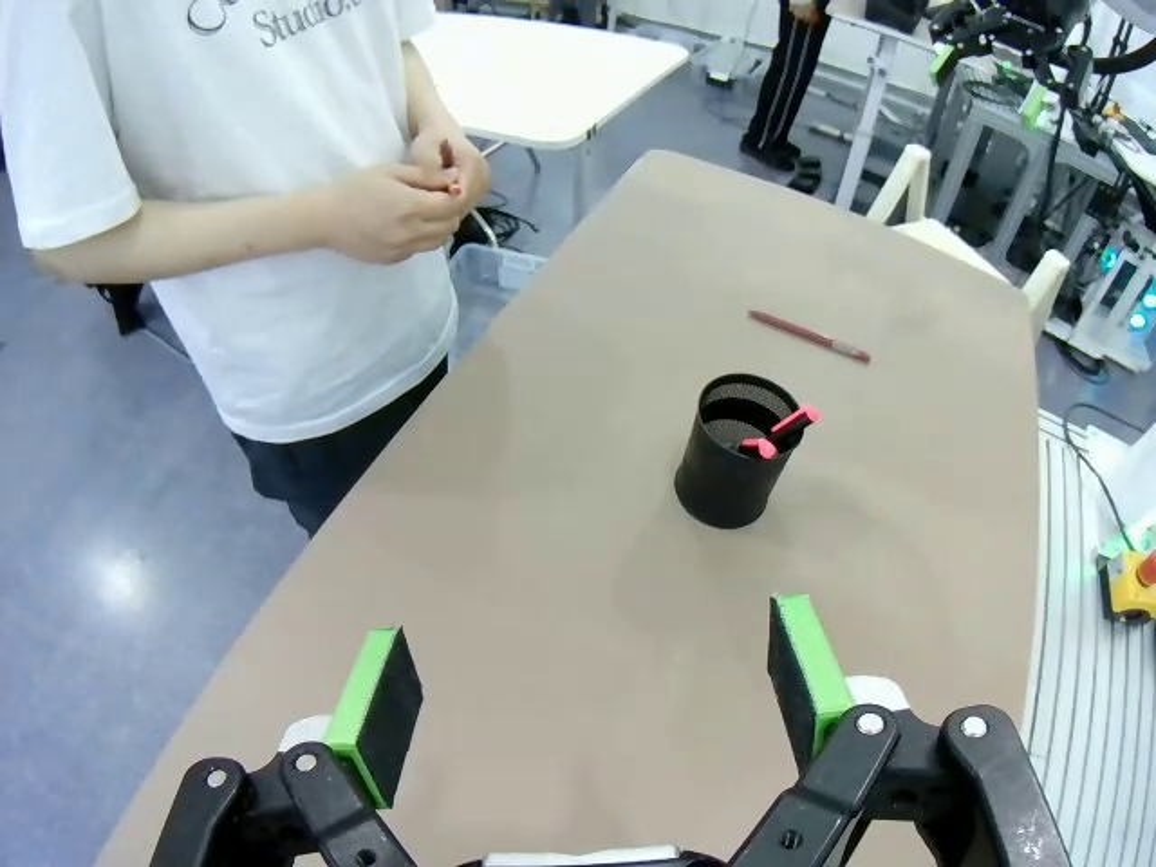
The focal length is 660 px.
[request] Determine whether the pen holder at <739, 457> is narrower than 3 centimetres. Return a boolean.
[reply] false
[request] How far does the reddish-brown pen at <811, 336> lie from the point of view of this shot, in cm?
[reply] 67.5 centimetres
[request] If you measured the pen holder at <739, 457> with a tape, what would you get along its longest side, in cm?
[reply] 12.6 centimetres
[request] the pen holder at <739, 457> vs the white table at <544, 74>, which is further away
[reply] the white table
